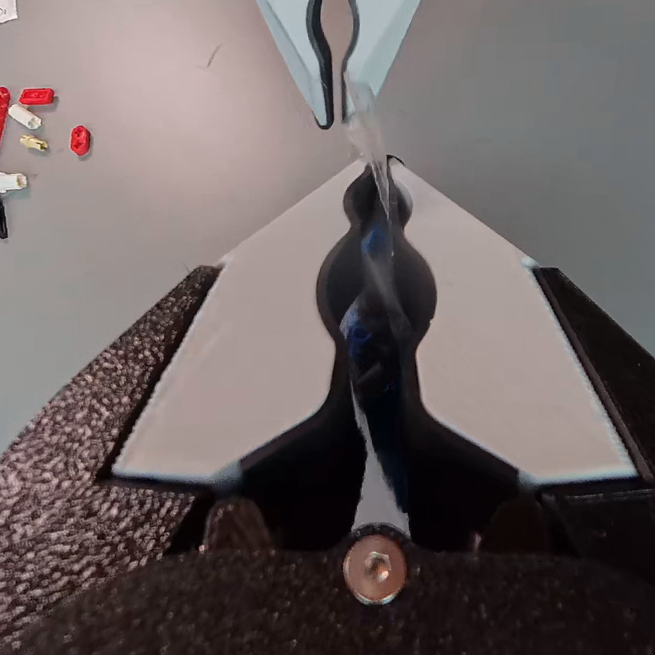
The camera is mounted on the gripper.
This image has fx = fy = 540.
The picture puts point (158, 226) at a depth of 25.1 centimetres.
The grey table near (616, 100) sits 21.3 centimetres from the camera.
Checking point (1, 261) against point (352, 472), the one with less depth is point (352, 472).
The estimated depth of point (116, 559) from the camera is 6.5 centimetres.
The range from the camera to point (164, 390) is 8.0 centimetres.
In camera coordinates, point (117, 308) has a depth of 24.4 centimetres.
